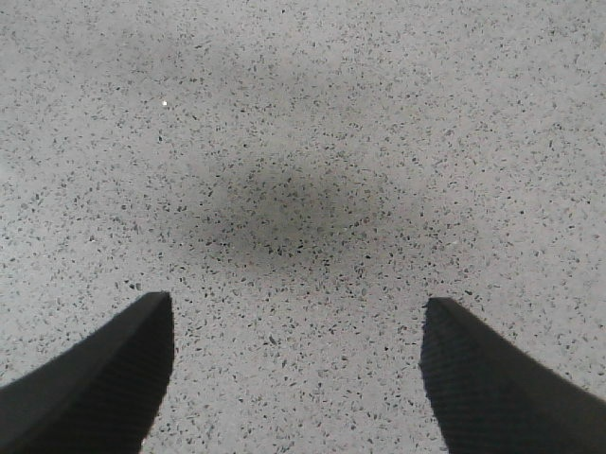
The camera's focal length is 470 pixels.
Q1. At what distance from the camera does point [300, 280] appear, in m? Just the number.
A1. 0.267

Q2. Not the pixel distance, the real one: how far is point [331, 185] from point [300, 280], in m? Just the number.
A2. 0.061

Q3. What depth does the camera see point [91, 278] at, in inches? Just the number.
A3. 10.5

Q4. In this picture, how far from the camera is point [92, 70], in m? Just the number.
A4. 0.306

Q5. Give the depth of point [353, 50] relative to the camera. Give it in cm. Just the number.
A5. 31.2

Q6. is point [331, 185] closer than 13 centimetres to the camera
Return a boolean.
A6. False

